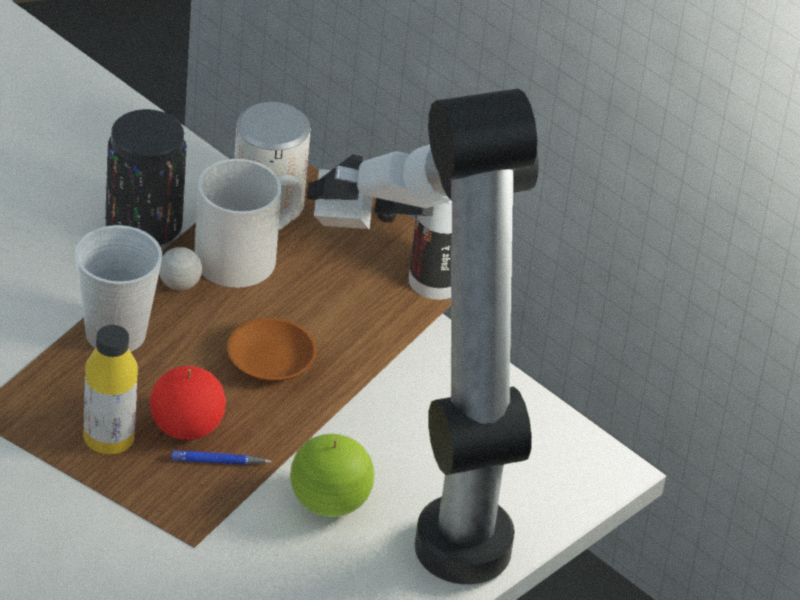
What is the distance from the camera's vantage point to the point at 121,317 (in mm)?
3299

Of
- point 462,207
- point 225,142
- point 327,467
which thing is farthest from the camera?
point 225,142

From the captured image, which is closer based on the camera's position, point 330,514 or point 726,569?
point 330,514

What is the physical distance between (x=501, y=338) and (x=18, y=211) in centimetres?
67.8

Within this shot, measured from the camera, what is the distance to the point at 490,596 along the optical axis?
3.149 m

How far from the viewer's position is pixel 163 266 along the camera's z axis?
339.2 cm

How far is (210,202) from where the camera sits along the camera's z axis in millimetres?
3366

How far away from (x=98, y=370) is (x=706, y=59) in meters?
0.746

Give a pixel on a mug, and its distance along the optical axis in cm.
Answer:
(241, 221), 336.5 cm

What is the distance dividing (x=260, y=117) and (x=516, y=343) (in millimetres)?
626

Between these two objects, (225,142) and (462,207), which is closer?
(462,207)

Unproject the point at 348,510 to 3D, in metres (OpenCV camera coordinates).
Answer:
(-0.048, 0.195, 3.178)

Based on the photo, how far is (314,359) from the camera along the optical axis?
3.331m

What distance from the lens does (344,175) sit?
3.266 m

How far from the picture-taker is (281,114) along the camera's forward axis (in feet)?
11.337

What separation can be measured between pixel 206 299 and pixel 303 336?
115 mm

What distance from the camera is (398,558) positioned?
317.4cm

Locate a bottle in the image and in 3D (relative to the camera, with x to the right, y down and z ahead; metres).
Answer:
(110, 392), at (-0.268, 0.086, 3.185)

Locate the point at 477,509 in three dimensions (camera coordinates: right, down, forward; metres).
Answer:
(0.070, 0.190, 3.113)
